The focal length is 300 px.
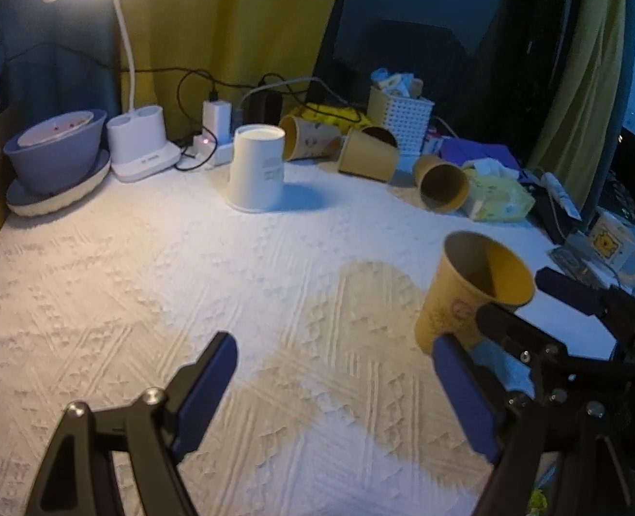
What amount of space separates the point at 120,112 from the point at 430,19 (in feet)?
2.879

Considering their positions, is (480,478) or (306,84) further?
(306,84)

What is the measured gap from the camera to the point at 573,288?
0.145 metres

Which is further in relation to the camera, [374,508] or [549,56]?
[549,56]

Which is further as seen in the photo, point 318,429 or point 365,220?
point 365,220

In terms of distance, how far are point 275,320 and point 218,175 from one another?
0.243 meters

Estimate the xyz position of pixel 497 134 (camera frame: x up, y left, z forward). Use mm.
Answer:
(465, -665, 884)

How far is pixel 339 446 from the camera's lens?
151mm

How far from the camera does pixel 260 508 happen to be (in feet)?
0.376

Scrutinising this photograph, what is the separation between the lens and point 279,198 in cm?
33.2

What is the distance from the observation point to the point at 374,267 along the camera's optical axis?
0.279 metres

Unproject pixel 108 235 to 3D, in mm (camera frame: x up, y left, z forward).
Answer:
(24, 218, 251)

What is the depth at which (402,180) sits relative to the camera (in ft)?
1.459

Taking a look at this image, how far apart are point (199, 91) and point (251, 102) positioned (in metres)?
0.087

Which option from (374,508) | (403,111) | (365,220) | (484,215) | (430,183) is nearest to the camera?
(374,508)

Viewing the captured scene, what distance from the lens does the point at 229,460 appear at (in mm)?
134

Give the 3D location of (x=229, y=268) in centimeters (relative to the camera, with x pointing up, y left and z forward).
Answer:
(-0.9, 7.7, 24.9)

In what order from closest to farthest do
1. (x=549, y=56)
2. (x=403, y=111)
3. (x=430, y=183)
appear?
(x=430, y=183), (x=403, y=111), (x=549, y=56)

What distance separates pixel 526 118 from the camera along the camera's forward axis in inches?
31.41

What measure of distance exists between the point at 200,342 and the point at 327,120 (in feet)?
1.334

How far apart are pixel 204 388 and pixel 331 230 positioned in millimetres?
249

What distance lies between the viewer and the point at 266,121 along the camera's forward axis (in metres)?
0.431

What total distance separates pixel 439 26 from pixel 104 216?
3.335 feet
